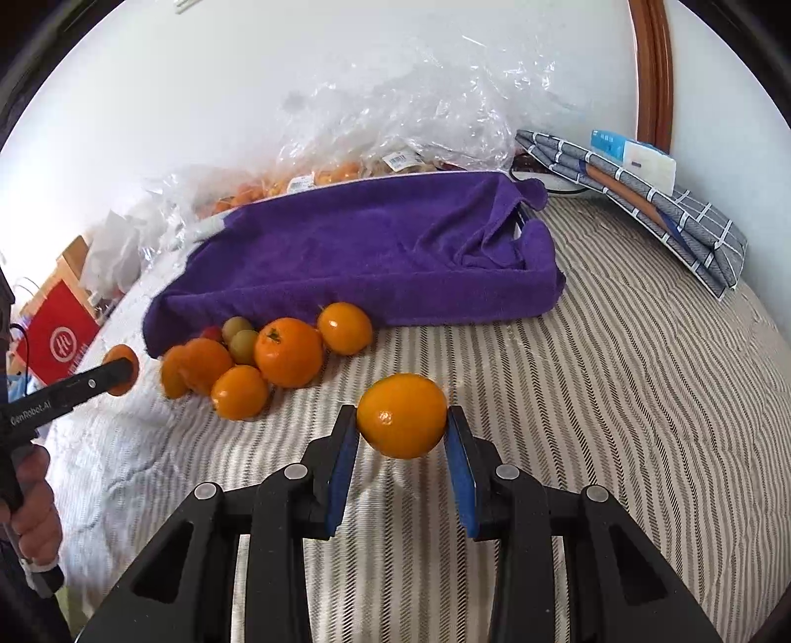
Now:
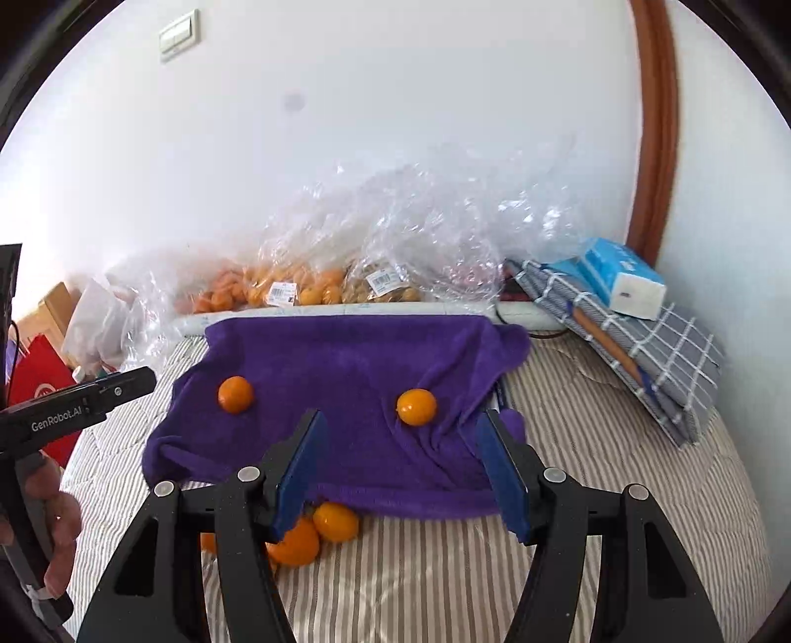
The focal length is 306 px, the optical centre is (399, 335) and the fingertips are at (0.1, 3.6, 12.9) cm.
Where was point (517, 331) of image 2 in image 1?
[533, 183]
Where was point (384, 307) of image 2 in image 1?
[401, 174]
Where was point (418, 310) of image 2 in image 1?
[435, 173]
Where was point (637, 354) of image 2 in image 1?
[655, 197]
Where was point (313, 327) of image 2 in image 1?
[331, 195]
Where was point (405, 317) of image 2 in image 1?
[422, 176]
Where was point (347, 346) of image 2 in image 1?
[365, 207]
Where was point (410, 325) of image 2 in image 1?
[427, 183]
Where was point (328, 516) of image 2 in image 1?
[336, 314]
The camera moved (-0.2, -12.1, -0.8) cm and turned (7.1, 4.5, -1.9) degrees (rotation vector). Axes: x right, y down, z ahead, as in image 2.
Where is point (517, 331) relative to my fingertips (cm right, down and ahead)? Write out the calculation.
Same point in image 1: (533, 183)
Lens distortion: too large to triangulate
Depth by eye ≈ 31.6 cm
Right of the camera ≈ 12.9 cm
Down from the camera ≈ -0.4 cm
From the fingertips = (right, down, depth) - fingertips = (12.9, -0.4, 31.6) - (0.1, 3.6, 12.9) = (12.8, -4.0, 18.7) cm
Would closing now pinch that exact spot? no
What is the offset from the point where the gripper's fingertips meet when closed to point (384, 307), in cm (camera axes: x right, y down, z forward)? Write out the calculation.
Same point in image 1: (401, 174)
Lens distortion: too large to triangulate
Depth by eye ≈ 37.0 cm
Right of the camera = (x - centre x) × depth / focal length = (384 - 399) × 37.0 / 306 = -1.8 cm
Down from the camera = (y - centre y) × depth / focal length = (307 - 335) × 37.0 / 306 = -3.4 cm
From the fingertips = (right, down, depth) - fingertips = (-1.8, -3.4, 37.0) - (0.1, 3.6, 12.9) = (-1.9, -7.0, 24.1) cm
Would closing now pinch that exact spot? no
